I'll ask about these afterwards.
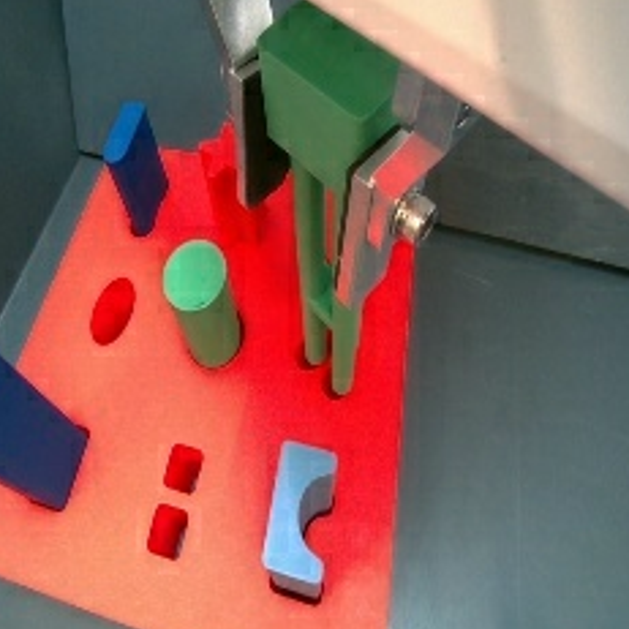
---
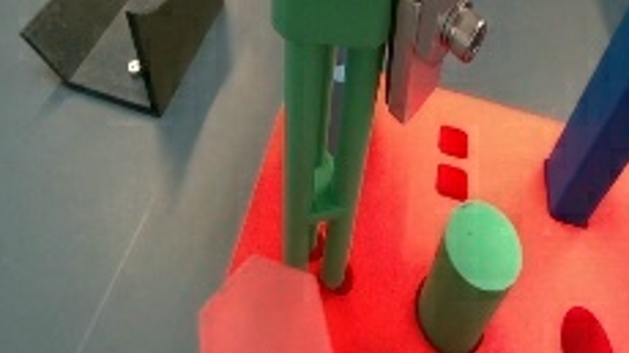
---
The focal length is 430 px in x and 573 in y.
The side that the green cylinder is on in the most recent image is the right.
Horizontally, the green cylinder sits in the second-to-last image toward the left.
